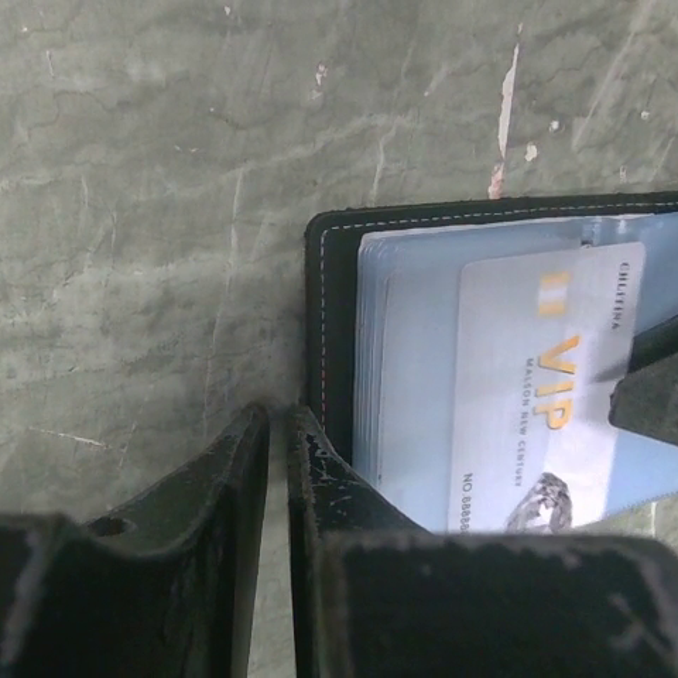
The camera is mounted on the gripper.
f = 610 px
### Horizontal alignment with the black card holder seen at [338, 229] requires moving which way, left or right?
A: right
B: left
A

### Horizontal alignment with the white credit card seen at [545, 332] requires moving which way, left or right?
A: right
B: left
A

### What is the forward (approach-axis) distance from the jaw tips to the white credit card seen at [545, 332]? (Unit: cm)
2.0 centimeters

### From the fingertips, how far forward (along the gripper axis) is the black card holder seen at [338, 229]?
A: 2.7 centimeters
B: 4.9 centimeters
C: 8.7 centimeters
A

